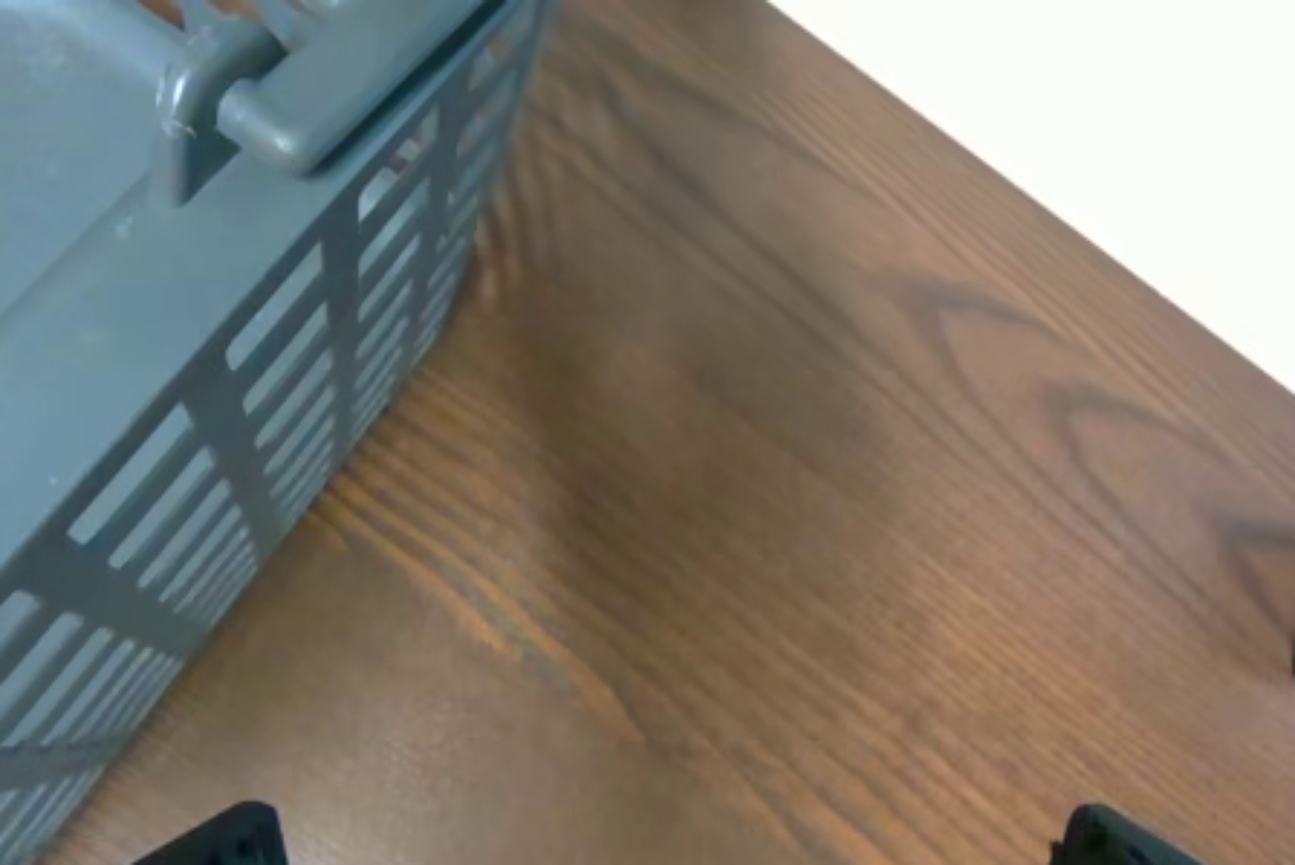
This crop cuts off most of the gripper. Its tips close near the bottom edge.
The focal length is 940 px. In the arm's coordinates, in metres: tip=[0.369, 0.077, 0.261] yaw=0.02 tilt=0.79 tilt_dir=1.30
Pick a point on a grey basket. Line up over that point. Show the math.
Grey basket: at (21, 507)
Going straight down, the gripper lands at: (454, 819)
Error right in the image ≈ -0.064 m
Error up in the image ≈ 0.032 m
Image right, in the arm's axes = (cos(yaw), sin(yaw)) = (cos(0.02), sin(0.02)) = (1.000, 0.020)
Image up, in the arm's axes = (-sin(yaw), cos(yaw)) = (-0.020, 1.000)
Move = error right * image right + error up * image up = -0.064 * (1.000, 0.020) + 0.032 * (-0.020, 1.000) = (-0.065, 0.031) m
New position = tip + move = (0.369, 0.077) + (-0.065, 0.031) = (0.304, 0.108) m
Distance to move = sqrt((-0.065)^2 + 0.031^2) = 0.072 m
Lined up before the move (within 0.02 m)? 0.072 >= 0.02, so no
